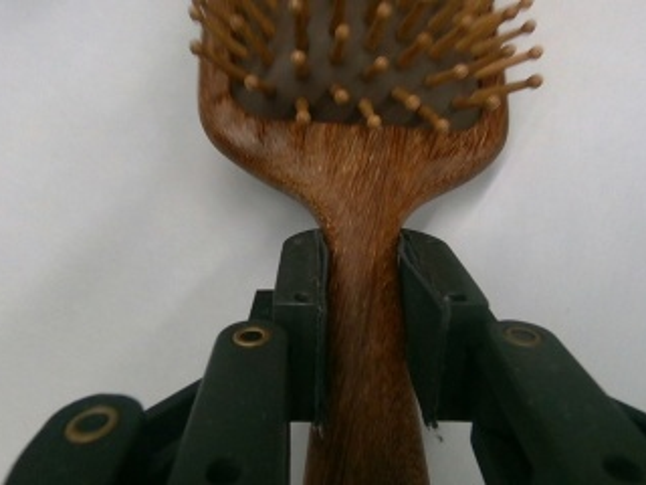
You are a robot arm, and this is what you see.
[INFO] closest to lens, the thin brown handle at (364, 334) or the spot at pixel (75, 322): thin brown handle at (364, 334)
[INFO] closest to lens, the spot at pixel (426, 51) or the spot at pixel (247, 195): spot at pixel (426, 51)
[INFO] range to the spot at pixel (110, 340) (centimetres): 12
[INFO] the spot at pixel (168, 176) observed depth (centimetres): 14
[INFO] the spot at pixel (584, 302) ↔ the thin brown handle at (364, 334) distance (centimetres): 7
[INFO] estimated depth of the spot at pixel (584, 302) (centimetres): 12
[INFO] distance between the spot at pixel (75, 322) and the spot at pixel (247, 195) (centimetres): 6
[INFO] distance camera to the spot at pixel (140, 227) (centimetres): 13
